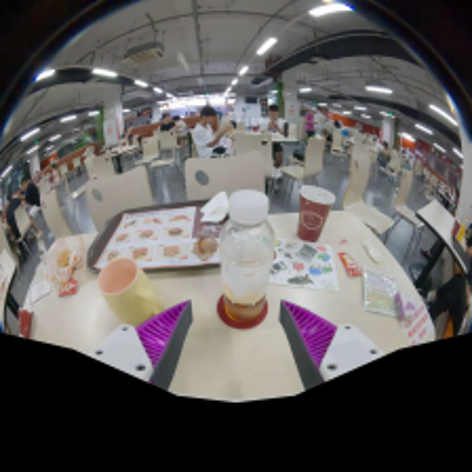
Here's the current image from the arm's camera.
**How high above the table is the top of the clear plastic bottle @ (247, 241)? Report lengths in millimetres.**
207 mm

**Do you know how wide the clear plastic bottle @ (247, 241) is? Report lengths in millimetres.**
58 mm

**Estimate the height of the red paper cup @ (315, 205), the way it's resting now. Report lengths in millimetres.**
118 mm

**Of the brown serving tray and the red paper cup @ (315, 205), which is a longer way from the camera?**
the brown serving tray

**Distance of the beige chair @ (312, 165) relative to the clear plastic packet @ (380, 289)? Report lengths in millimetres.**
1739 mm

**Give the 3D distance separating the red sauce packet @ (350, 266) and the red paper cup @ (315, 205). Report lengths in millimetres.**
170 mm

